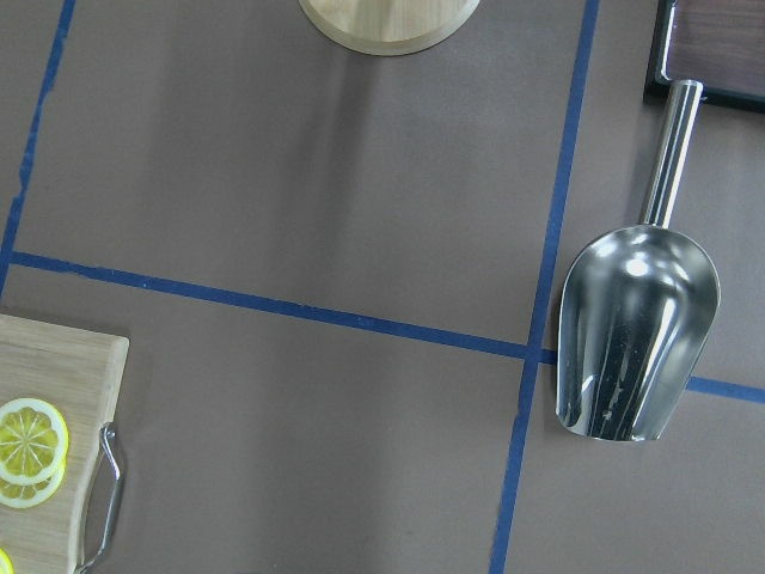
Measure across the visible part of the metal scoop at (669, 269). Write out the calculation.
Physical size ~ 8.4 cm
Edges: (592, 241), (719, 288)
Size in pixels = sqrt((719 - 592)**2 + (288 - 241)**2) = 135 px
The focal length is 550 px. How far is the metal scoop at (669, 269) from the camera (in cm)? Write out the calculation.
Distance = focal length * physical size / size in pixels = 550 * 8.4 / 135 = 34.2 cm
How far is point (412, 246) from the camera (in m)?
0.404
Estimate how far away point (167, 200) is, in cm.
41.6
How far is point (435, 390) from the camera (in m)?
0.394
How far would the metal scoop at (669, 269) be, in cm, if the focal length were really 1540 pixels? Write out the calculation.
Distance = focal length * physical size / size in pixels = 1540 * 8.4 / 135 = 95.8 cm
